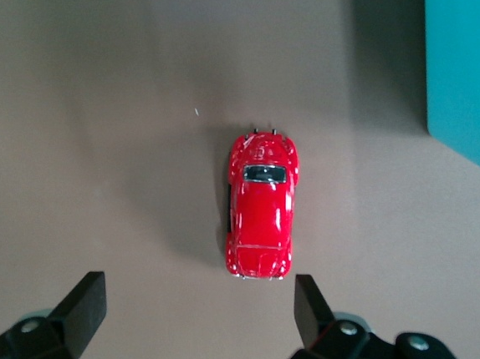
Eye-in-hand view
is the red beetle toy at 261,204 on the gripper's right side yep
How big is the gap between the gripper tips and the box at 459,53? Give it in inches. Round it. 7 in
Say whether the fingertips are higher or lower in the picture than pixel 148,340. higher
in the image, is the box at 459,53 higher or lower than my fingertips higher
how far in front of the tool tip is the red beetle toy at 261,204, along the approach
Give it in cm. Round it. 4 cm
